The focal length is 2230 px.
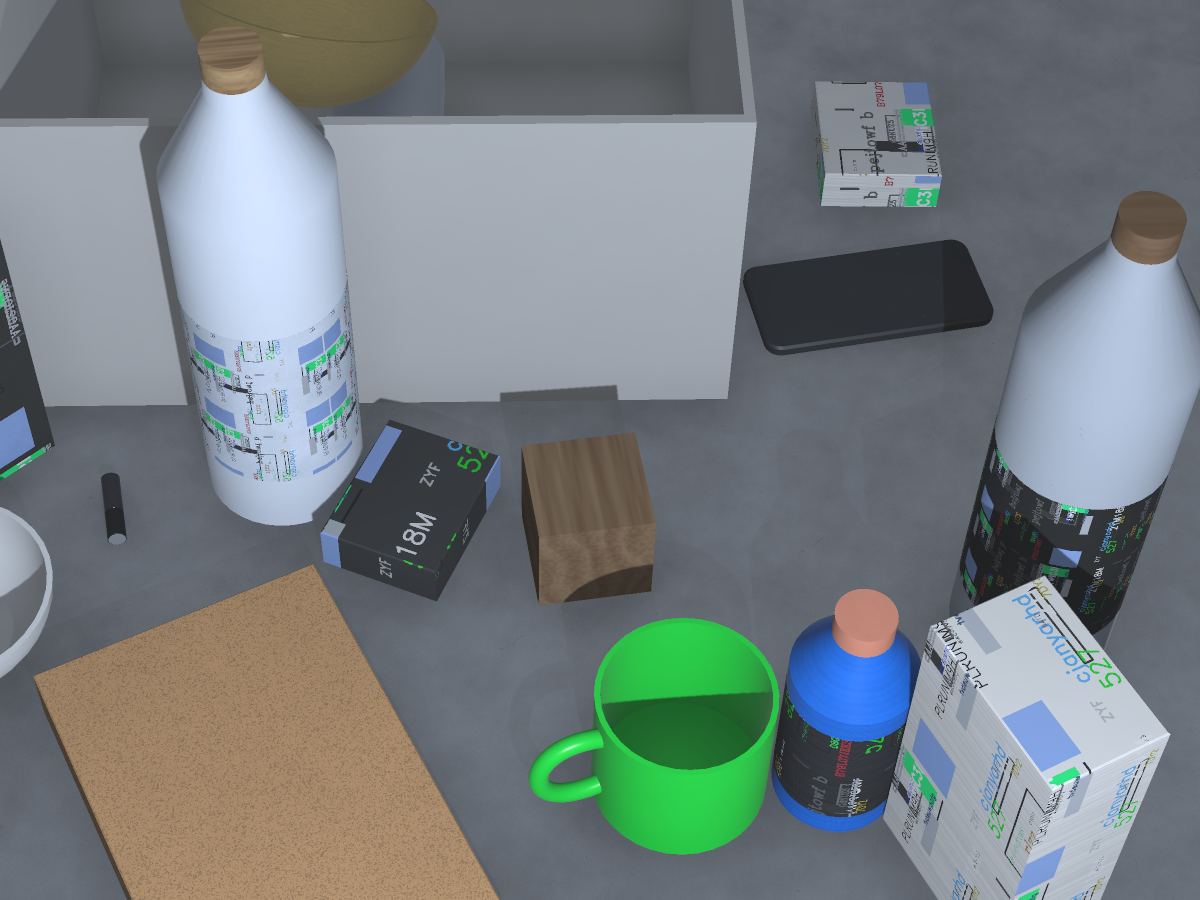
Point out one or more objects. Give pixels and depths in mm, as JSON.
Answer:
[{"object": "mug", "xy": [674, 722], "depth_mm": 1171}]

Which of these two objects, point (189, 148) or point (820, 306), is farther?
point (820, 306)

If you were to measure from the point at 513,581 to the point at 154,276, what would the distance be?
257mm

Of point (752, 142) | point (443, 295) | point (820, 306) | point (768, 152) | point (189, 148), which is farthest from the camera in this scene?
point (768, 152)

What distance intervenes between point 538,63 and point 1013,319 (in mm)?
367

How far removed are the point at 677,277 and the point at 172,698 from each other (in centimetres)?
35.6

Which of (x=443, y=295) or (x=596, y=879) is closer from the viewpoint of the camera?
(x=596, y=879)

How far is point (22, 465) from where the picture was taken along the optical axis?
4.167 feet

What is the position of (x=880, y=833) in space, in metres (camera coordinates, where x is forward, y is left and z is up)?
(1.137, -0.143, -0.195)

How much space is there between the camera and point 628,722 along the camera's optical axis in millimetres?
1170

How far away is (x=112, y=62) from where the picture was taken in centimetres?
148.1

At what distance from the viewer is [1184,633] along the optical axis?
1.219 meters

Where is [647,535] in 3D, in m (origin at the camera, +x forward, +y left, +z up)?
(1.186, -0.025, -0.045)

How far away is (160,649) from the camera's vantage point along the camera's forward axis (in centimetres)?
115.2

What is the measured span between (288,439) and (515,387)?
163 mm

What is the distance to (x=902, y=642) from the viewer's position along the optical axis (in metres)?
1.067

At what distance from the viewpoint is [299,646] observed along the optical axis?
45.50 inches

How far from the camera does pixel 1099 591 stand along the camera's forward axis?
113.3 centimetres
